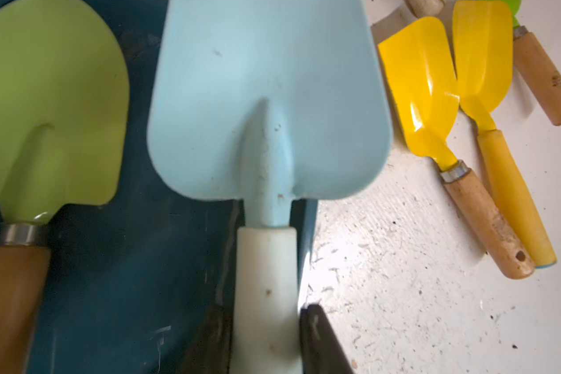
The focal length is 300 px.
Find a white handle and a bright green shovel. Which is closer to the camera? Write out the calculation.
White handle: at (265, 364), depth ≈ 7.3 cm
Bright green shovel: at (35, 104), depth ≈ 13.5 cm
Comparison: 7.3 < 13.5
Answer: white handle
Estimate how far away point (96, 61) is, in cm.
14.6
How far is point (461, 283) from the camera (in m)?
0.231
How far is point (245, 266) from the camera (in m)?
0.081
